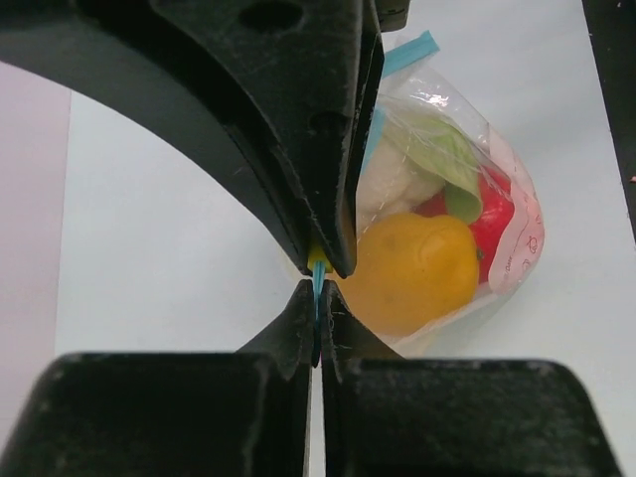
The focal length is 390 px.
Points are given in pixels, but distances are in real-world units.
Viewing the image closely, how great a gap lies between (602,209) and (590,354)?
0.114 metres

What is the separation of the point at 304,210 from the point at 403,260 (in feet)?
0.325

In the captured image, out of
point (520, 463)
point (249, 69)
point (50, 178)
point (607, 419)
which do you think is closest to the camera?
point (520, 463)

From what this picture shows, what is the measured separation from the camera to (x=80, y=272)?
54.2 cm

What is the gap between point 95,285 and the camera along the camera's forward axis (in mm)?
526

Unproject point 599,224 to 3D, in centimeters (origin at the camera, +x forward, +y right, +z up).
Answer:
(29.9, 21.6, 1.1)

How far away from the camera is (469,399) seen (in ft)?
0.099

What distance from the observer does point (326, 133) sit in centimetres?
8.1

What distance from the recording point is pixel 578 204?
30.6 centimetres

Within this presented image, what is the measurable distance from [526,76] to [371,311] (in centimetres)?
27.3

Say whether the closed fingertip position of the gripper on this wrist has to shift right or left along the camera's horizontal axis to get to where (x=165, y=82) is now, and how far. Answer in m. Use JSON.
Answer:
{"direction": "left", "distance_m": 0.026}

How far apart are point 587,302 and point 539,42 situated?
0.749ft

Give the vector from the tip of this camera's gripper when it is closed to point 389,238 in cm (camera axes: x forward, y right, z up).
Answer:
(5.5, 3.6, 1.8)

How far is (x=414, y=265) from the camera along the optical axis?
7.67 inches

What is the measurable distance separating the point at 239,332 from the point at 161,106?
0.380 m

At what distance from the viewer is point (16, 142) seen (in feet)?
1.739

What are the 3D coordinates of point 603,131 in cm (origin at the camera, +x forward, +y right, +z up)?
(30.7, 22.6, 8.6)

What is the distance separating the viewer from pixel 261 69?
0.062 metres

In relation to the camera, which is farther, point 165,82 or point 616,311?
point 616,311

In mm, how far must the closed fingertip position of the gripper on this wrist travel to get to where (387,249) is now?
64

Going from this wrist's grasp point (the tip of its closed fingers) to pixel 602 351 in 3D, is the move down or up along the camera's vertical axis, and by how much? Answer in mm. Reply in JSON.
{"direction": "down", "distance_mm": 68}

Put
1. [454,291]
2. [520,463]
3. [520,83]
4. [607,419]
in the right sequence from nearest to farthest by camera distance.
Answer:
[520,463], [454,291], [607,419], [520,83]

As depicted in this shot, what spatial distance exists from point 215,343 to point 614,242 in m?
0.396

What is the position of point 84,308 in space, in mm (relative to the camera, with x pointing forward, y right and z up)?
(527, -340, -100)

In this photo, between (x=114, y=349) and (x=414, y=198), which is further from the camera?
(x=114, y=349)

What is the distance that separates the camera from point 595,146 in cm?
30.7

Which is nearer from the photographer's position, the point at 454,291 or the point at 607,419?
the point at 454,291
